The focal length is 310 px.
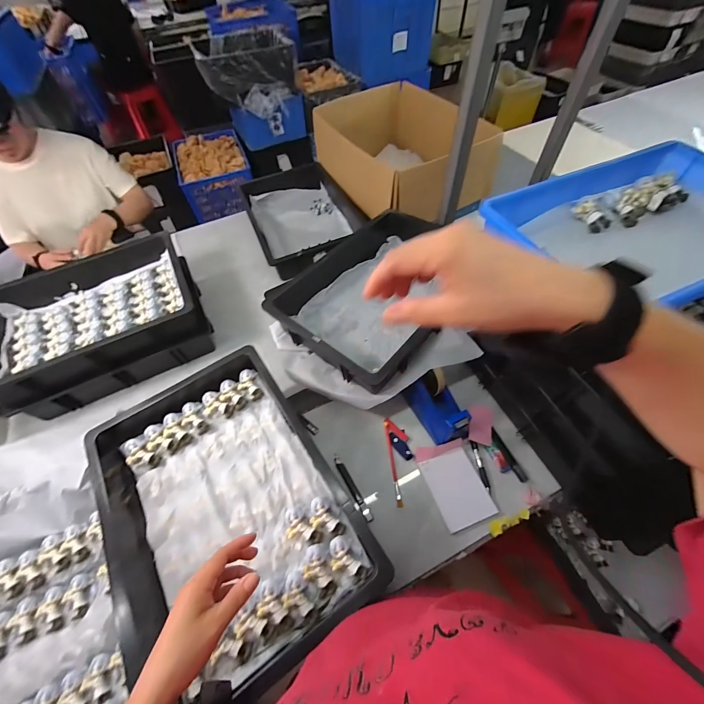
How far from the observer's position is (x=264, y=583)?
431 mm

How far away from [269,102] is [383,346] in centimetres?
197.8

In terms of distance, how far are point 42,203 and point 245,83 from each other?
4.294 feet

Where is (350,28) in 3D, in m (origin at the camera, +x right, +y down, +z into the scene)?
(-0.007, -1.924, 1.871)

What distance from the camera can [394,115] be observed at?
1118mm

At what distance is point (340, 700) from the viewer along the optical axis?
0.24 m

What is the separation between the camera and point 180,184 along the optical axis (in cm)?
216.4

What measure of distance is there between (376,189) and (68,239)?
3.976 feet

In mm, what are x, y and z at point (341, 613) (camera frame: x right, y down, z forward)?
(-13, 307, 370)

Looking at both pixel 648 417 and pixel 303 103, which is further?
pixel 303 103

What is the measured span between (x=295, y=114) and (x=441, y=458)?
217.9cm

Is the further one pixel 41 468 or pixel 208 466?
pixel 41 468

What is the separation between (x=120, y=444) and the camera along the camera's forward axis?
1.845 feet

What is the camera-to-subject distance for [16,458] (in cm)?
66.7

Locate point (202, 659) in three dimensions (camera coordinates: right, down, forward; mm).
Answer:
(-141, 289, 297)

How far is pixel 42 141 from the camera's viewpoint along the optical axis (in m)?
1.02

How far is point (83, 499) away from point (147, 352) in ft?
1.00

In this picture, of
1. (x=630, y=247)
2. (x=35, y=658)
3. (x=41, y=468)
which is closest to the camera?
(x=630, y=247)

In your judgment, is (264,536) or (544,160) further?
(544,160)

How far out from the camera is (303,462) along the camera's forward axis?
1.716 feet

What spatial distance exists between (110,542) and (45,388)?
0.45m

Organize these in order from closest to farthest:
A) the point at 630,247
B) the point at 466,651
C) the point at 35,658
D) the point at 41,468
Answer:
the point at 466,651 → the point at 630,247 → the point at 35,658 → the point at 41,468

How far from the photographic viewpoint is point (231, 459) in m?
0.55
